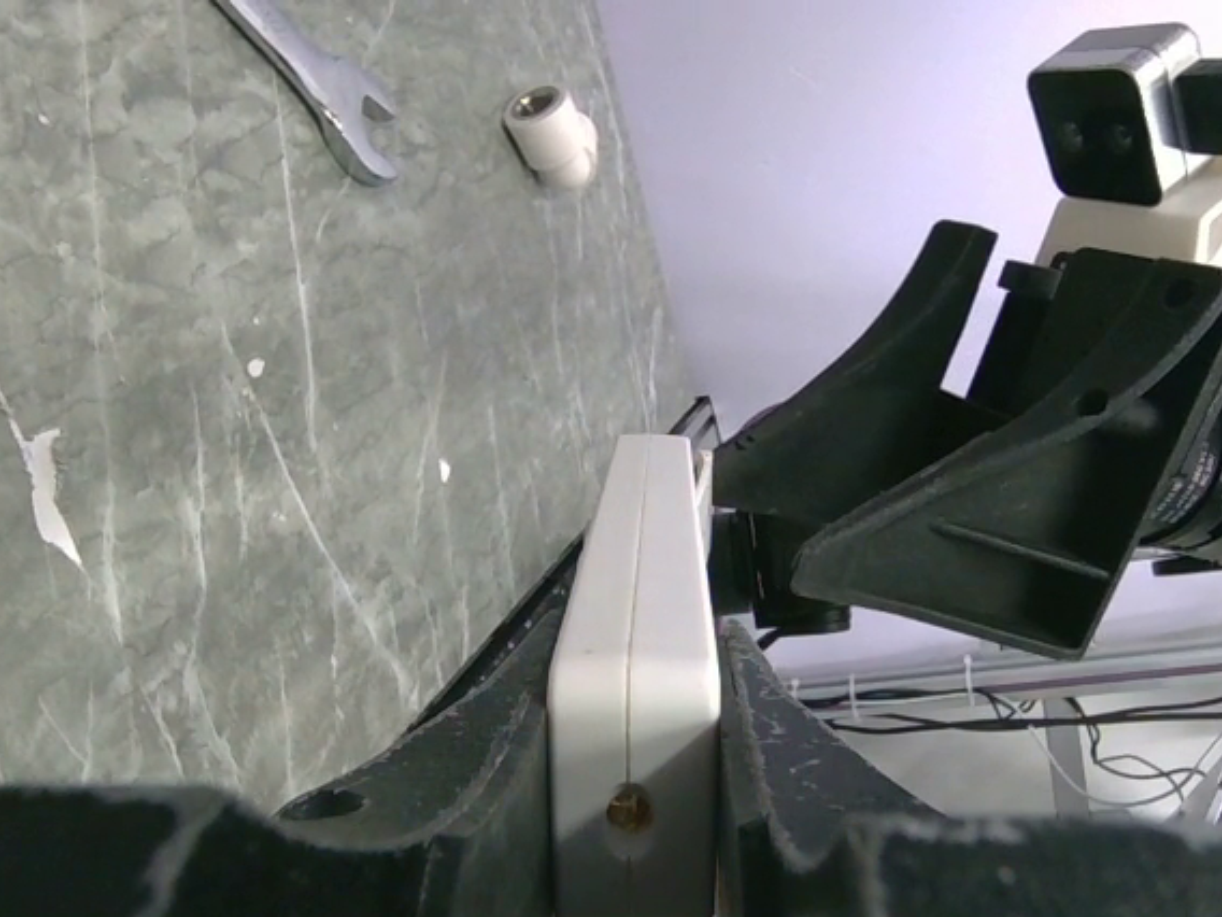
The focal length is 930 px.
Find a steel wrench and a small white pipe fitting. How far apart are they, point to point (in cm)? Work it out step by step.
Steel wrench: at (340, 91), depth ≈ 34.0 cm
Small white pipe fitting: at (549, 128), depth ≈ 49.4 cm
Gap across the image ≈ 7.5 cm
Depth gap = 49.4 - 34.0 = 15.4 cm
Straight-line distance = √(gap across the image² + depth gap²) = √(7.5² + 15.4²) = 17.1 cm
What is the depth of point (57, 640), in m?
0.21
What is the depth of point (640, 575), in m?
0.13
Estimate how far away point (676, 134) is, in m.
0.75
